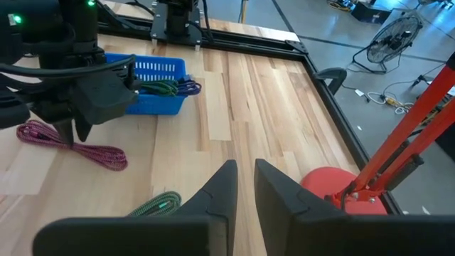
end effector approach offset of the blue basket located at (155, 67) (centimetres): 38
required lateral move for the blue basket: left
